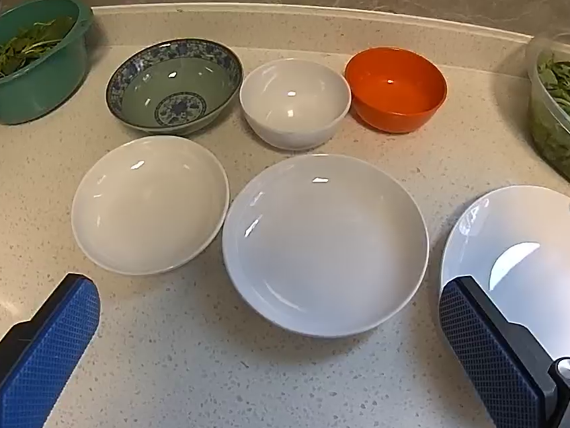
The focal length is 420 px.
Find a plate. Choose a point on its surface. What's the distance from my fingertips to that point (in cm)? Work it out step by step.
Where the fingertips would meet: at (266, 274), depth ≈ 13.1 cm
Plate: at (323, 239), depth ≈ 36.7 cm
Ahead = object depth − fingertip depth = 36.7 − 13.1 = 23.6 cm
Right of the fingertips ≈ 5.0 cm
Down from the fingertips ≈ 3.1 cm
Straight-line distance = √(ahead² + right² + down²) = √(23.6² + 5.0² + 3.1²) = 24.3 cm
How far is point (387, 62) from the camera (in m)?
0.464
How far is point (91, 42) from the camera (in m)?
0.565
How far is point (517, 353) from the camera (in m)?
0.069
